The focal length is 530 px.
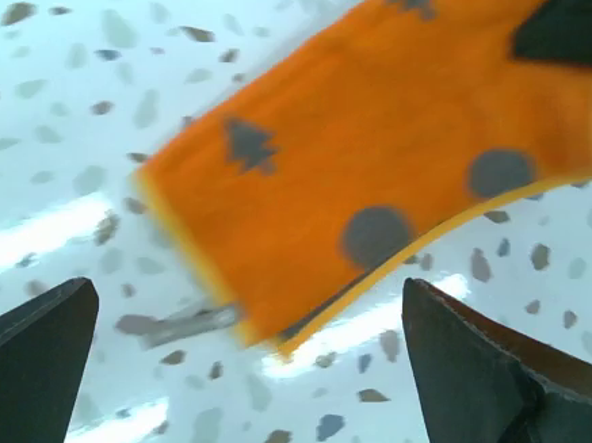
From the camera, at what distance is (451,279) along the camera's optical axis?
32.3 centimetres

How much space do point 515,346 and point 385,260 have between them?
20.6 centimetres

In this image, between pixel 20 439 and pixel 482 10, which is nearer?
pixel 20 439

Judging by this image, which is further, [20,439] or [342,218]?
[342,218]

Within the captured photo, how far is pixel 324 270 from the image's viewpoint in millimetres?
297

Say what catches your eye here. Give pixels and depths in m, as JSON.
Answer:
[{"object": "towel", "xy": [375, 157], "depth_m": 0.291}]

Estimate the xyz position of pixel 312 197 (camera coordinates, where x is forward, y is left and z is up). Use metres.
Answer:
(0.294, -0.009, 0.014)

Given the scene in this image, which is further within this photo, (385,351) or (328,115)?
(385,351)

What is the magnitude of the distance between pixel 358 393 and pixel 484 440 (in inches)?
8.94

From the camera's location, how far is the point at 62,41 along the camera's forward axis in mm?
297

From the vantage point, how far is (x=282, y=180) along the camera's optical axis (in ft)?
0.955

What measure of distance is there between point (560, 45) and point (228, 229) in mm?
183

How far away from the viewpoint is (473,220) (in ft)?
1.067

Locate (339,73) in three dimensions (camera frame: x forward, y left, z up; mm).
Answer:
(277, -23, 78)

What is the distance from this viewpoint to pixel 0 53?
0.959 feet

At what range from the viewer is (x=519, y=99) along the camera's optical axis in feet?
0.834

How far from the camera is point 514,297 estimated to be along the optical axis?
32.8 cm

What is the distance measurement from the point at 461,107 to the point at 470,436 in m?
0.201
